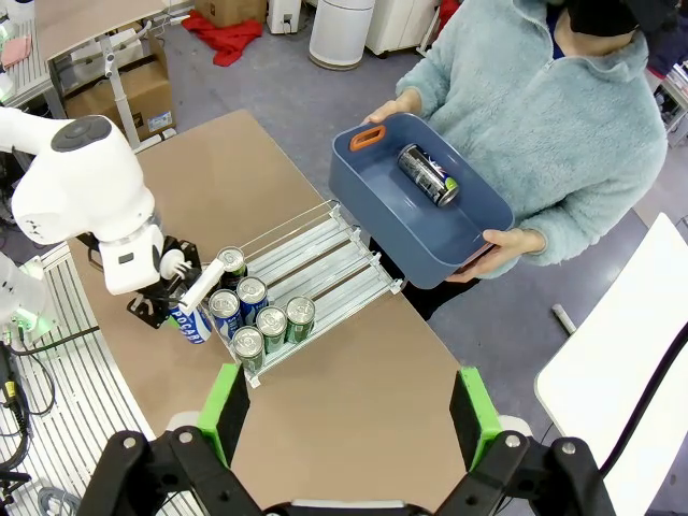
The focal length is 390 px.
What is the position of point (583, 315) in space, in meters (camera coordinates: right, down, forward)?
(1.458, 0.301, 2.010)

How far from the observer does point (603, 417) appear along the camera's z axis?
31.38 inches

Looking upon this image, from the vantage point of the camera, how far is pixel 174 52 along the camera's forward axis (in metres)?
2.42

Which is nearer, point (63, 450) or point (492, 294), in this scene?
point (63, 450)

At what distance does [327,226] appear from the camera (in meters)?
0.89

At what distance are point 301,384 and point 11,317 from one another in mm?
740

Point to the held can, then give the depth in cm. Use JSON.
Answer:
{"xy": [190, 325], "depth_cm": 59.2}

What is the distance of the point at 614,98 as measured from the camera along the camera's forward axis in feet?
1.48

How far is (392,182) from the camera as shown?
71.6cm

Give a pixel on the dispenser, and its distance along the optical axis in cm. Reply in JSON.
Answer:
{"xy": [323, 253], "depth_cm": 85.8}

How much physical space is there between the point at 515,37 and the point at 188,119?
2.08m

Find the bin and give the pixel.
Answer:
(473, 231)

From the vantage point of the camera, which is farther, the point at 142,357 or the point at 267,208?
the point at 267,208

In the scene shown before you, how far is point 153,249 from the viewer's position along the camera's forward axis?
40.7 cm

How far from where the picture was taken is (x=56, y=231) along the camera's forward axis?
0.35 metres

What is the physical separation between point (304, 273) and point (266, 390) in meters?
0.26

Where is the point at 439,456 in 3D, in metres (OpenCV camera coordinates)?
(0.195, 0.384, 0.697)

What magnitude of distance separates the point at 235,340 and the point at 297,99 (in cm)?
211.8

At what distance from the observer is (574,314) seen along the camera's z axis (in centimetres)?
200.2

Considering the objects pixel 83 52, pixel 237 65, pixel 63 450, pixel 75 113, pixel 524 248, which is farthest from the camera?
pixel 237 65
